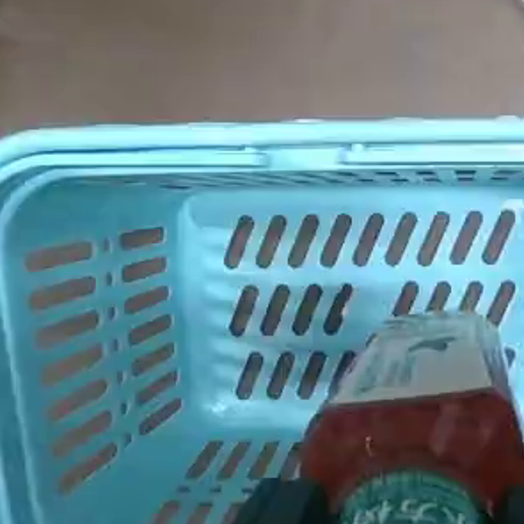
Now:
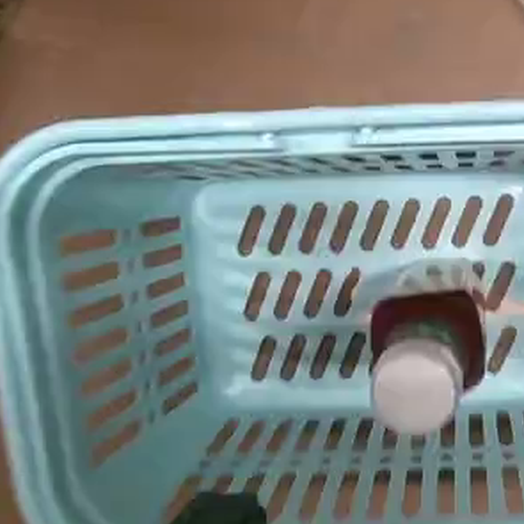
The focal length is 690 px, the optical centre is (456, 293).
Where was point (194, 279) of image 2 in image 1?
[177, 293]
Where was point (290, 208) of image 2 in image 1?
[280, 220]
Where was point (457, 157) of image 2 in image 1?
[456, 174]
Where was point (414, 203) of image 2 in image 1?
[411, 217]
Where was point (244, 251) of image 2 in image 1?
[230, 264]
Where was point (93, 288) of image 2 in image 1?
[65, 305]
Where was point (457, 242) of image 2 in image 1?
[455, 259]
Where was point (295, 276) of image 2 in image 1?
[284, 290]
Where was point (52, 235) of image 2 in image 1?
[19, 249]
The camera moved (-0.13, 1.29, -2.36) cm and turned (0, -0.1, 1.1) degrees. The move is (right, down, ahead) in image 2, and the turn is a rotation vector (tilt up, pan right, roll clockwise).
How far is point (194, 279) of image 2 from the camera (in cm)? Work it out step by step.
Same point in image 1: (177, 293)
Lens distortion: small
With the camera's turn undone = (177, 293) rotated by (0, 0.1, -1.1) degrees = (178, 298)
Disparity in y = 298 - 279 = 19 px
Pixels from centre = 298 - 293 = 5 px
Depth = (focal length × move down - pixels from centre × move ahead) / disparity = (690 × 1.29 - 5 × (-2.36)) / 19 = (890.1 - (-11.8)) / 19 = 901.9 / 19 = 47.5 cm
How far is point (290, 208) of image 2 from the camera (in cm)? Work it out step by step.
Same point in image 1: (280, 220)
Lens distortion: small
With the camera's turn undone = (280, 220) rotated by (0, 0.1, -1.1) degrees = (280, 223)
Disparity in y = 223 - 208 = 15 px
Pixels from centre = 223 - 293 = -70 px
Depth = (focal length × move down - pixels from centre × move ahead) / disparity = (690 × 1.29 - (-70) × (-2.36)) / 15 = (890.1 - 165.2) / 15 = 724.9 / 15 = 48.3 cm
